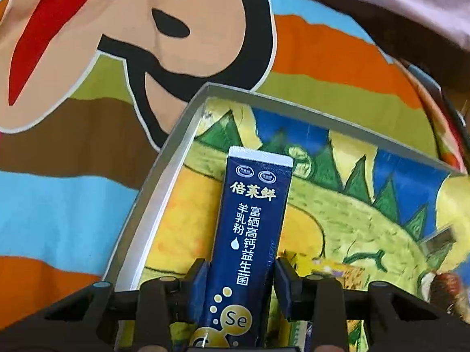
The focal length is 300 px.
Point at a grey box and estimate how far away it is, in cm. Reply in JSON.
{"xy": [157, 171], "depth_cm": 18.7}
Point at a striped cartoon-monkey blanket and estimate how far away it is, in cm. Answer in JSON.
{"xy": [35, 163], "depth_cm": 17.1}
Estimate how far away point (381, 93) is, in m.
0.329
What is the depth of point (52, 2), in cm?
21.6
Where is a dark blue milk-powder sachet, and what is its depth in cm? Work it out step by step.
Location: (253, 219)
Endpoints: (222, 339), (256, 150)
Size in the image = √((256 − 222)² + (339 − 150)²) = 192 px
Real size ≈ 9.8 cm
Distance = focal length × real size / size in the image = 300 × 9.8 / 192 = 15.3 cm
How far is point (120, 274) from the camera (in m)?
0.148
